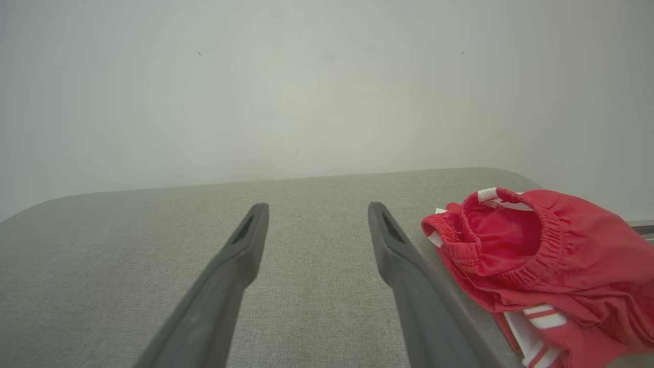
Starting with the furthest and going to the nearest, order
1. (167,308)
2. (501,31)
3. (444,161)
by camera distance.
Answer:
(444,161)
(501,31)
(167,308)

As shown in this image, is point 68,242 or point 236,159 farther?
point 236,159

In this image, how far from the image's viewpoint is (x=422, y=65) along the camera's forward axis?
0.53 m

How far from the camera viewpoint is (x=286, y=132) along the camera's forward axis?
603 mm

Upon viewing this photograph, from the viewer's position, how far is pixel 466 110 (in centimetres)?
56.5

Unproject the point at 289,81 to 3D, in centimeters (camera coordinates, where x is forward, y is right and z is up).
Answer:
(55.3, -7.9, 22.5)

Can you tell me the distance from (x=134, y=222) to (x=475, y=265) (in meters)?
0.44

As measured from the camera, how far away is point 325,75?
54.6 cm

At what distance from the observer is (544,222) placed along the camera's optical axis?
7.11 inches

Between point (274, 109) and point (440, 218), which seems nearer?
point (440, 218)

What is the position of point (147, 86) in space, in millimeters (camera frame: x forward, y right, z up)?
(568, -411, 222)

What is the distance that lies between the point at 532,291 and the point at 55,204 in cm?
75.8

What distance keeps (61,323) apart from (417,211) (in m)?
0.41

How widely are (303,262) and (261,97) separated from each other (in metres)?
0.43

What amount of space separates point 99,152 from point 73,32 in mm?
284

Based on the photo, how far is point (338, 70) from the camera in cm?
54.1

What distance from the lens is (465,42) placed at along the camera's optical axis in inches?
20.01

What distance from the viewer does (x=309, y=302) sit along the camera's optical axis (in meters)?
0.23

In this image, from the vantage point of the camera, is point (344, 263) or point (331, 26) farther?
point (331, 26)

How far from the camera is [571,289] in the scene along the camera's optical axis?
0.17m

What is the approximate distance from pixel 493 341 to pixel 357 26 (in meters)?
0.55

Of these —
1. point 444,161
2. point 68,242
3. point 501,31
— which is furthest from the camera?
point 444,161

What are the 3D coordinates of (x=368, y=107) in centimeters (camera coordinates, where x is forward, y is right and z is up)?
(57.2, 9.8, 17.2)
